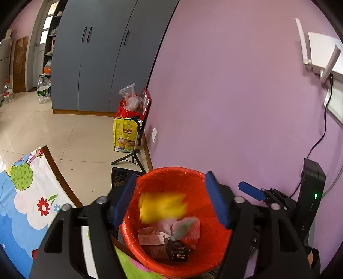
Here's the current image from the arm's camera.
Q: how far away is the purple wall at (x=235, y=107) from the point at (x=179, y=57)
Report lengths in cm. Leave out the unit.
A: 58.9
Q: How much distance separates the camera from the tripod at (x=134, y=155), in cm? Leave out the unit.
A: 101.7
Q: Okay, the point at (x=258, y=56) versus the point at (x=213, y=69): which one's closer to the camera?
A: point at (x=258, y=56)
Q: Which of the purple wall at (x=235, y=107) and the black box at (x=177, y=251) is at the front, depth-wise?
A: black box
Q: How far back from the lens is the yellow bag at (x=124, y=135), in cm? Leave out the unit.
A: 103.5
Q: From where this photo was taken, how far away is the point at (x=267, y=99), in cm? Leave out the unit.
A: 25.3
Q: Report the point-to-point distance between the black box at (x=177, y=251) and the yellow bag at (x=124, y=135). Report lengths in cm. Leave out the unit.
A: 95.0
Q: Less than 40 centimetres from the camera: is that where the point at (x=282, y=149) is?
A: yep
